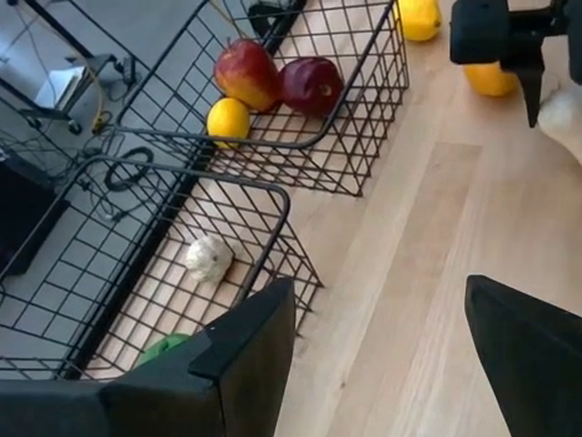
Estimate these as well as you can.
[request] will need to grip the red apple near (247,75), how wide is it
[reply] About 8.7 centimetres.
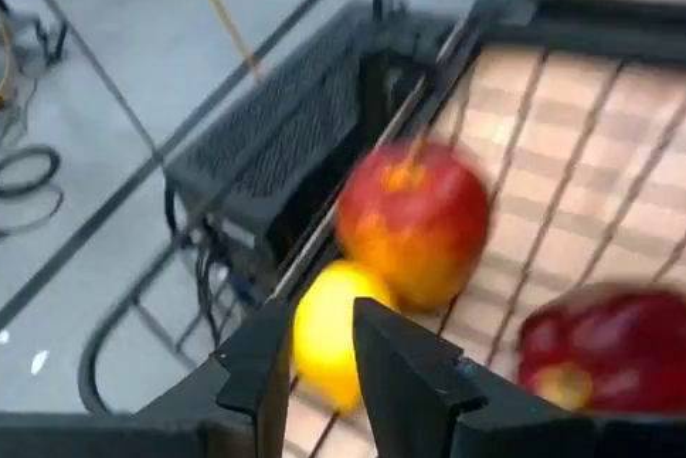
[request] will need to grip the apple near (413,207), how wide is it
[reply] About 7.3 centimetres.
